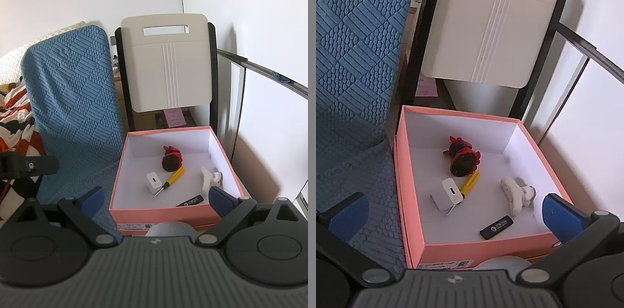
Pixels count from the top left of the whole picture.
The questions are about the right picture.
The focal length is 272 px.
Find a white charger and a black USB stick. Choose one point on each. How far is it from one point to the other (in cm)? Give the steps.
White charger: pixel (448, 196), depth ≈ 50.7 cm
Black USB stick: pixel (496, 227), depth ≈ 53.1 cm
Gap in the image plane ≈ 12.2 cm
Depth gap = 53.1 − 50.7 = 2.4 cm
Distance = √(gap in the image plane² + depth gap²) = √(12.2² + 2.4²) = 12.4 cm
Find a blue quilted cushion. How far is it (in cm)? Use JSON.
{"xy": [320, 51], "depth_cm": 46.9}
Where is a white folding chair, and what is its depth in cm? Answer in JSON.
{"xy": [492, 25], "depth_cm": 57.2}
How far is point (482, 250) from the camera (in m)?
0.377
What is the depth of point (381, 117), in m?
0.602
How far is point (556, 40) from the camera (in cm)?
71.7
